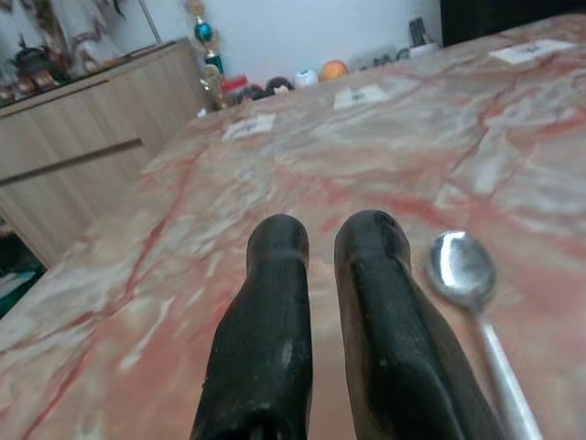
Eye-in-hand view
Q: Camera distance of the spot at pixel x=146, y=343, in cm? Number only.
A: 29.1
Q: What is the distance between the camera and the spot at pixel x=147, y=113, in cm? Number only.
A: 99.6
Q: Which of the spot at pixel x=559, y=379 and the spot at pixel x=261, y=211 is at the front, depth-wise?
A: spot at pixel x=559, y=379
Q: Please verify whether the lens is less than 69 centimeters from the spot at pixel x=245, y=93. Answer yes or no.
A: No
